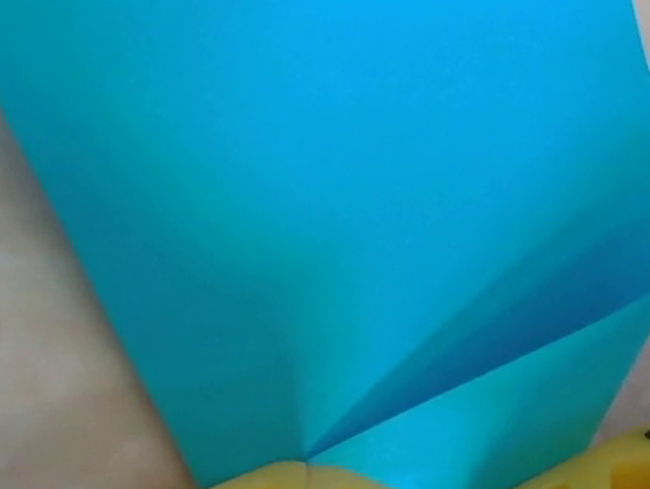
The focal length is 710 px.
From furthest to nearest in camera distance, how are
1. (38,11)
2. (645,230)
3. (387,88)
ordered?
(645,230), (387,88), (38,11)

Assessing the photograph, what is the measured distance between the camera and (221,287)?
7.9 cm

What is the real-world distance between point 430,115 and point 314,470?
4.7 centimetres

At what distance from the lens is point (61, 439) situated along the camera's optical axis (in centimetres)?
7.6

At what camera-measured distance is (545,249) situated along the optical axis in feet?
0.361

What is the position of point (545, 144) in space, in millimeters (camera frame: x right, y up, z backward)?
(33, 15, -105)

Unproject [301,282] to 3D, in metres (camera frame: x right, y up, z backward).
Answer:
(-0.003, -0.005, -0.085)

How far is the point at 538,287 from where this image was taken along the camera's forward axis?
0.364 ft

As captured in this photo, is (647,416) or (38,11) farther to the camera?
(647,416)

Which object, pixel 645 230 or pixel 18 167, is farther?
pixel 645 230

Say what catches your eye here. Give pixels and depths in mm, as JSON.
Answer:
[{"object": "paper", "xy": [332, 129], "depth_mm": 84}]

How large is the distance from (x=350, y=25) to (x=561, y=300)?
2.34 inches

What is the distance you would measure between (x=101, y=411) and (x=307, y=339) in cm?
2.6

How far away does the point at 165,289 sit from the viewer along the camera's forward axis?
0.249ft

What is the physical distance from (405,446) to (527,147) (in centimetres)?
4.6

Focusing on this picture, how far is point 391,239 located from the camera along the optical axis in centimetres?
9.2

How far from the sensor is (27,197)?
6.9 cm

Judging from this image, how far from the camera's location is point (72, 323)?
74 millimetres
